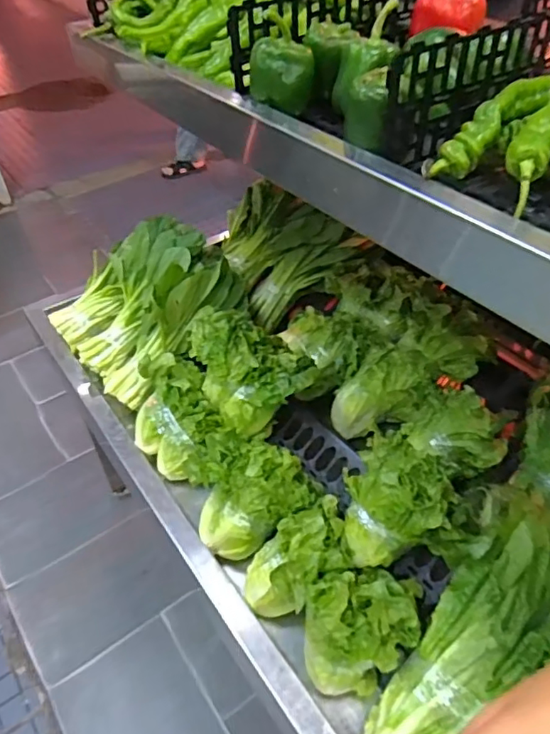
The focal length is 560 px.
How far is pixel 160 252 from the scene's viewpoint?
3.443 feet

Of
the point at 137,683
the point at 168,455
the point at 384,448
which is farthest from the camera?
the point at 137,683

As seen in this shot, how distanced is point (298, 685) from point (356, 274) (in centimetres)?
68.8

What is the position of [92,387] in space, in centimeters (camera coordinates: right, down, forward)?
(-33.9, 3.8, 104.7)

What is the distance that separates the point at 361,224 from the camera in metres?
0.556

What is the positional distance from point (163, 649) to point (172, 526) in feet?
2.453

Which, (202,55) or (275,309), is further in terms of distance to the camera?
(275,309)

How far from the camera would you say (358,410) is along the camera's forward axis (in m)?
0.951

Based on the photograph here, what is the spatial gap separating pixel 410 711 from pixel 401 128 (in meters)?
0.586

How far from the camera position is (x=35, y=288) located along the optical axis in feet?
8.336

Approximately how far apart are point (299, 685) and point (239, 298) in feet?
2.044

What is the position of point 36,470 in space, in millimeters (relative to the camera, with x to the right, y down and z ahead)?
(-755, 326, 1789)

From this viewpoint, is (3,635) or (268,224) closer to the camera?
(268,224)

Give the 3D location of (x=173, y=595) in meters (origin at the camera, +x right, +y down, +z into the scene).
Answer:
(-0.266, 0.600, 1.480)

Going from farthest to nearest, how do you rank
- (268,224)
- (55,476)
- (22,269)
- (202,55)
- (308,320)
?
(22,269)
(55,476)
(268,224)
(308,320)
(202,55)

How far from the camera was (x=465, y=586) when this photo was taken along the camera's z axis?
0.658 meters

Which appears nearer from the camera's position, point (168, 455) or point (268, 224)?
point (168, 455)

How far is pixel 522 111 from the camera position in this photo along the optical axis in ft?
1.722

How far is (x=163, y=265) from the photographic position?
3.365 feet

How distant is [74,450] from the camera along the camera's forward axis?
1.825 meters

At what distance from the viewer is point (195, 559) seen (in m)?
0.795

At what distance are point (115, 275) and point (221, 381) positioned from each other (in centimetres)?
35.4
